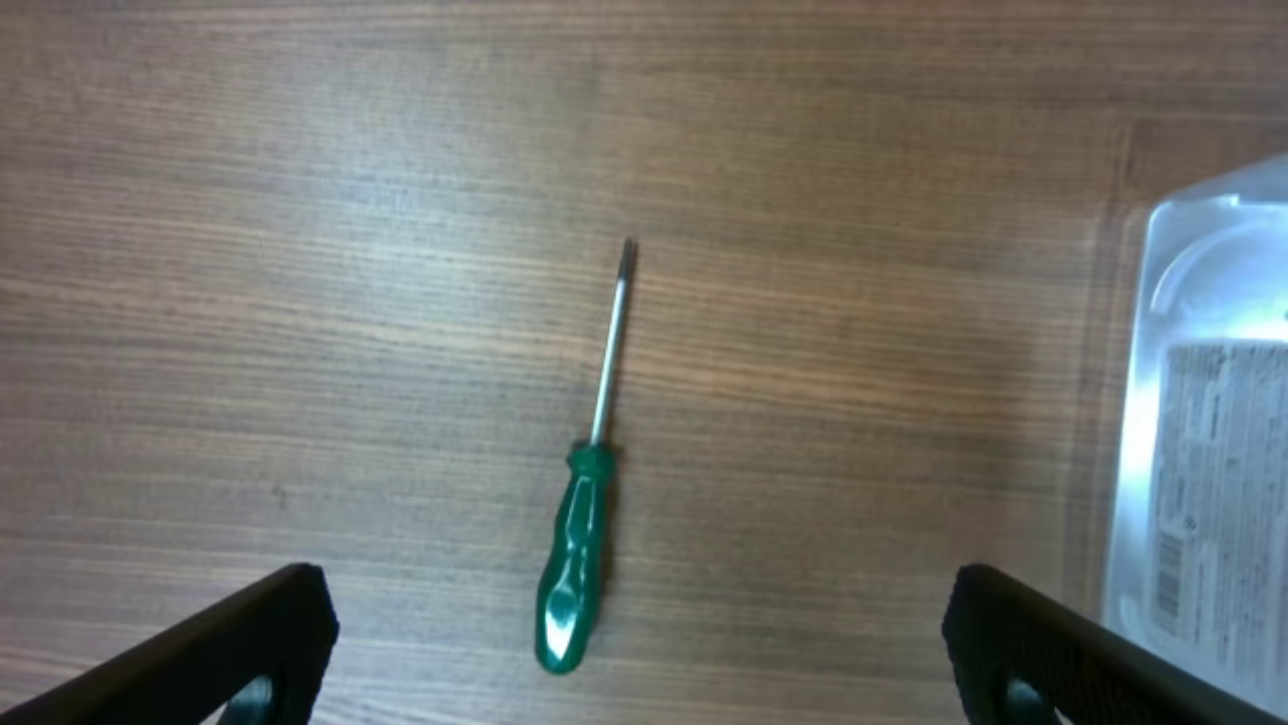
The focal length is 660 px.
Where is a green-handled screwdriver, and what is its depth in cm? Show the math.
Position in the image: (570, 576)
Edge pixels: (554, 671), (633, 241)
Size in the image = √((633 − 554)² + (671 − 241)²) = 437 px
Physical size ≈ 13.6 cm
Depth = focal length × physical size ÷ size in the image = 660 × 13.6 ÷ 437 = 20.5 cm
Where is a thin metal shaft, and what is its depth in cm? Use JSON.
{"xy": [628, 248], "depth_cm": 20.6}
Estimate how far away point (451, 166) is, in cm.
20.9
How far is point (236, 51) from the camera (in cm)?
21.2
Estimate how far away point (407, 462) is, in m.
0.217
